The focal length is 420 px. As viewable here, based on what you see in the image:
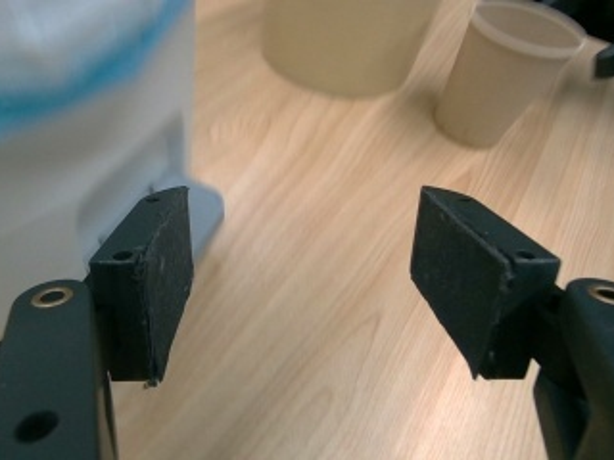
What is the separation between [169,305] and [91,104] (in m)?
0.072

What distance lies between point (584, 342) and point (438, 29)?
463 mm

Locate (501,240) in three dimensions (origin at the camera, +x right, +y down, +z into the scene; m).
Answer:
(0.038, 0.002, 0.085)

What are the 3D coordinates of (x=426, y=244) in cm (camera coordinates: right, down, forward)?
(3.0, 0.4, 10.9)

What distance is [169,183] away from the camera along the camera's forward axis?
0.678 feet

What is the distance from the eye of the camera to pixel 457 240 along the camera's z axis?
3.68 inches

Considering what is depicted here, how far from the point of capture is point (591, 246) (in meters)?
0.283

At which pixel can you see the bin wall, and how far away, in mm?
(10, 190), 113 mm

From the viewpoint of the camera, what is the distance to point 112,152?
14.3 cm

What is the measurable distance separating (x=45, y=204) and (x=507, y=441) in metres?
0.211

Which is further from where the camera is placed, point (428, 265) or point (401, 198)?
point (401, 198)

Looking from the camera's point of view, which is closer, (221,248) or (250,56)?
(221,248)

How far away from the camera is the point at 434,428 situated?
0.189 meters

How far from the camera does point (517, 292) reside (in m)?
0.078

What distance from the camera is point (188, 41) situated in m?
0.171

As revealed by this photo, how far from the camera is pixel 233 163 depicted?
0.882 feet

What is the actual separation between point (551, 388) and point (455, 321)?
0.024 meters

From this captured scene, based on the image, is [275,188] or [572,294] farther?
[275,188]
